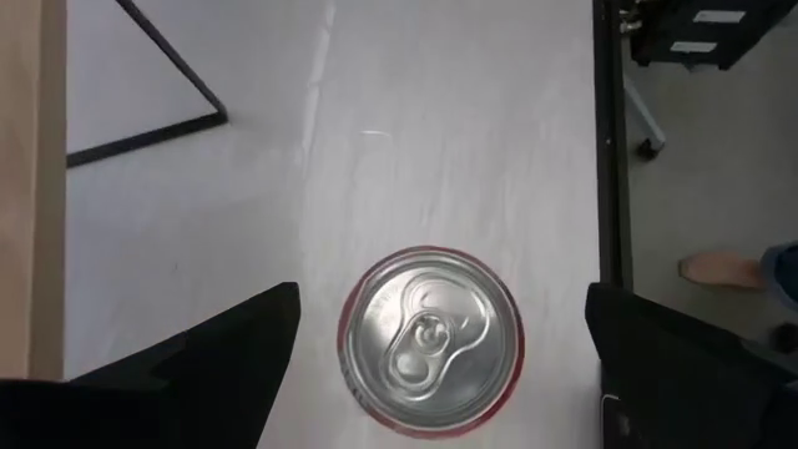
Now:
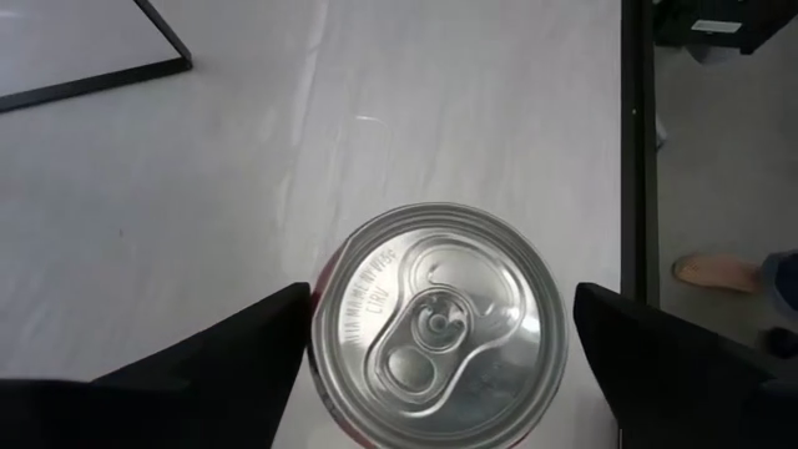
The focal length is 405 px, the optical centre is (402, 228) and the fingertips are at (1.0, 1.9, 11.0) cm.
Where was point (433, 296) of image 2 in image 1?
[425, 316]
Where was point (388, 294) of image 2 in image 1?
[394, 317]
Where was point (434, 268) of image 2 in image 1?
[424, 297]
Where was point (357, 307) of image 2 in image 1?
[372, 327]
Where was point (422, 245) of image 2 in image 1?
[415, 280]
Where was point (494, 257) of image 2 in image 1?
[467, 287]
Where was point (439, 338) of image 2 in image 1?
[431, 345]
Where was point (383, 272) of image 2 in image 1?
[389, 301]
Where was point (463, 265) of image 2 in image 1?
[445, 293]
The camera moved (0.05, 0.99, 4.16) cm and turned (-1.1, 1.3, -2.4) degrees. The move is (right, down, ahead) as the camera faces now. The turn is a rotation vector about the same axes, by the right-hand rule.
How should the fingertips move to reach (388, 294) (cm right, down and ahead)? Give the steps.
Same point in image 1: (394, 317)
Lens distortion: small, but the point shifts too little to triangulate reliably
Depth ≈ 9.5 cm
Right of the camera = (x - centre x) * depth / focal length = (388 - 402) * 9.5 / 405 = -0.3 cm
Down from the camera = (y - centre y) * depth / focal length = (294 - 228) * 9.5 / 405 = 1.5 cm
From the fingertips = (right, down, depth) - fingertips = (-0.3, 1.5, 9.5) - (1.0, 1.9, 11.0) = (-1.3, -0.4, -1.5) cm
Would closing now pinch that exact spot? yes
